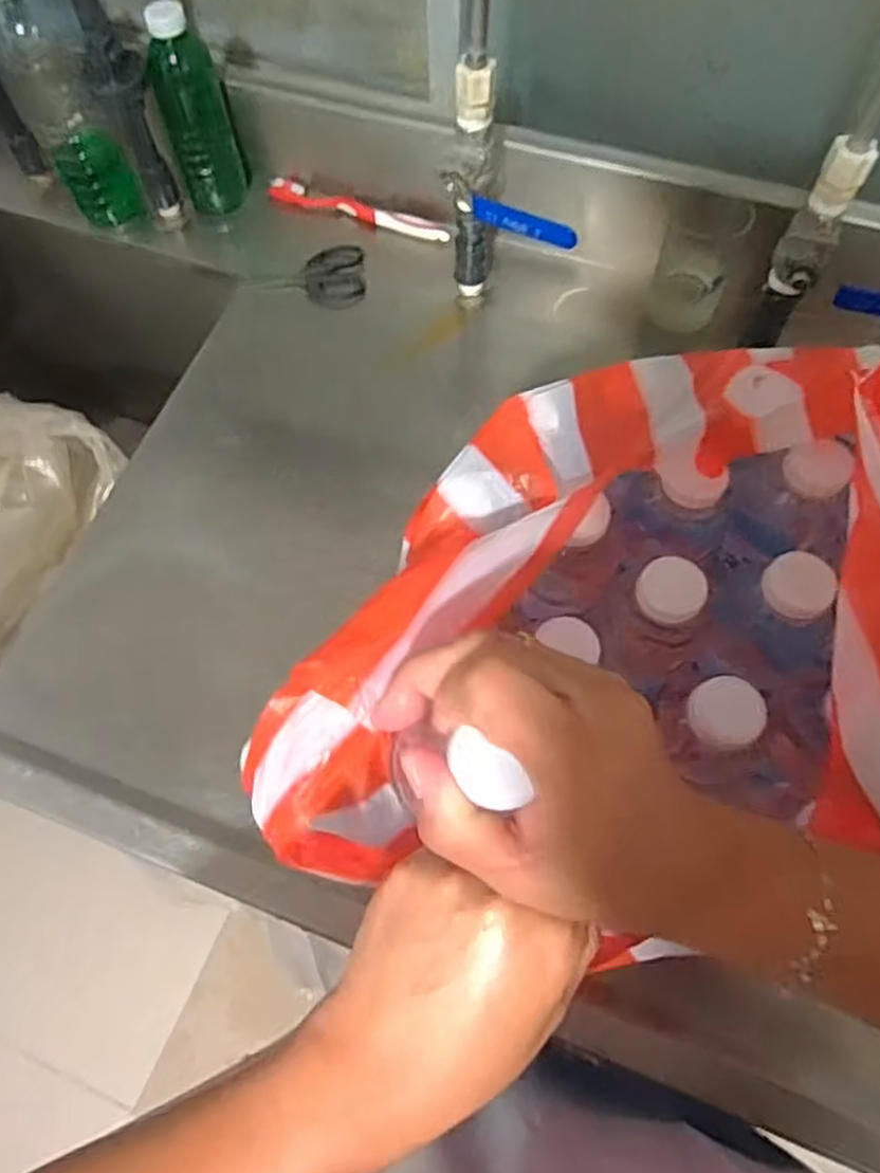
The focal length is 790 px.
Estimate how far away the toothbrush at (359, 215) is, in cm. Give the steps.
Edge pixels: (268, 187), (451, 239)
Real size parallel to the image plane ≈ 18.1 cm
Size in pixels = √((451 - 268)² + (239 - 187)²) = 190 px
Depth = focal length × real size / size in pixels = 790 × 18.1 / 190 = 75.3 cm
